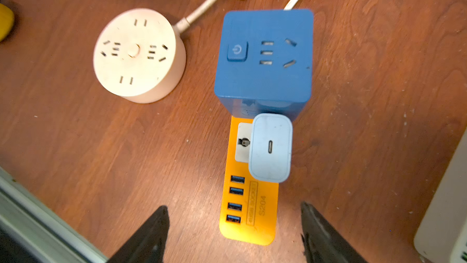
gripper-frame in-plane fingertip move to the pale blue plug at (270,147) ... 0.022m to the right, 0.017m up
the orange socket strip at (261,205) side relative to gripper (left/right) ... right
forward gap from fingertips along the tool axis to the orange socket strip at (261,205) ... 0.042m
